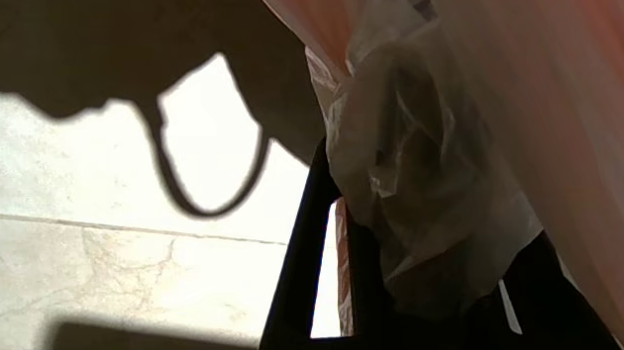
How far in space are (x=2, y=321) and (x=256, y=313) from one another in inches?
6.33

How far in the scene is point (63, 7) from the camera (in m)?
0.339

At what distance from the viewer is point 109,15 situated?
34.2 cm

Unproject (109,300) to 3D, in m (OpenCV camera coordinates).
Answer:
(-0.130, 0.080, 0.420)

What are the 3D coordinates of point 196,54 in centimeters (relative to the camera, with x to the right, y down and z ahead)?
(-6.3, -6.6, 35.5)

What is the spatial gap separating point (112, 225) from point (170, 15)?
13.4 cm

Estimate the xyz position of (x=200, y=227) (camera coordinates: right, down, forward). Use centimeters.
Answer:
(-6.9, 3.2, 40.2)

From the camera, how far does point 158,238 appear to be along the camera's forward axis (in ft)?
1.323

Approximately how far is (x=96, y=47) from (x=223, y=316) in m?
0.191

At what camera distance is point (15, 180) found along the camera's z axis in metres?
0.379

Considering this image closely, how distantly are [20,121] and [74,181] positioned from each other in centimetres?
4.5

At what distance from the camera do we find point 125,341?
1.431 ft

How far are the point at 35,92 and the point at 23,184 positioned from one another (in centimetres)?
5.8

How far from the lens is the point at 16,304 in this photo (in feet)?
1.368

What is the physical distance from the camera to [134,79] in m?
0.358

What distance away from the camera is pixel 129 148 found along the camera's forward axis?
1.232 feet

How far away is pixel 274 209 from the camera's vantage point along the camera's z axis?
401mm
